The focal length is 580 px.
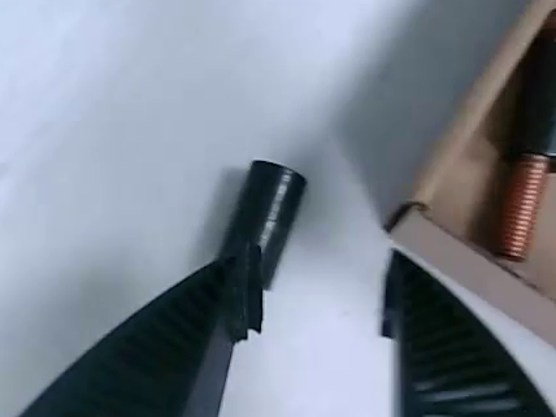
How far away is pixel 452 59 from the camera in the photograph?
188mm

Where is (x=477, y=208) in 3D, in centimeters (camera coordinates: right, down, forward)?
(6.0, 0.0, 17.5)

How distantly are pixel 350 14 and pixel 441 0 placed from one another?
3.1cm

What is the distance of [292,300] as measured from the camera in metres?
0.174

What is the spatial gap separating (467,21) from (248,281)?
0.122 m

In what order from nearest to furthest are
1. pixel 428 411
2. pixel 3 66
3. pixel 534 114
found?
1. pixel 428 411
2. pixel 534 114
3. pixel 3 66

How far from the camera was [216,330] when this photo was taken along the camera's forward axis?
10.9 centimetres

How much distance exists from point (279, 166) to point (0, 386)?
103 millimetres

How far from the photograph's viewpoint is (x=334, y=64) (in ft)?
0.624

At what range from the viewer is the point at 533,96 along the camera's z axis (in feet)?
0.549

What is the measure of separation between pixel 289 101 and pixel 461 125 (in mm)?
72

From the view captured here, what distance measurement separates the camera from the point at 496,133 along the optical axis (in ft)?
0.589

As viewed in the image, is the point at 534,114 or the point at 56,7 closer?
the point at 534,114

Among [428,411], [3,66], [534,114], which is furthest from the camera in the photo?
[3,66]

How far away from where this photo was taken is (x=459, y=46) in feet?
0.620

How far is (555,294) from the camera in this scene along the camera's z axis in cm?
16.8

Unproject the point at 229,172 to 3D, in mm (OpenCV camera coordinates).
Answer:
(-15, -11, 184)

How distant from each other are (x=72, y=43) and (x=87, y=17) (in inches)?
0.42

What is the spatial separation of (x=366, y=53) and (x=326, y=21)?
0.71 inches

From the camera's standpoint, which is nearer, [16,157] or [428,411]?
[428,411]

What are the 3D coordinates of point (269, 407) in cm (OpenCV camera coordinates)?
(-0.2, 5.6, 16.8)

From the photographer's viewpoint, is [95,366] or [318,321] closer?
[95,366]

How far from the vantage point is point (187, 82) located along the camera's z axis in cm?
19.2
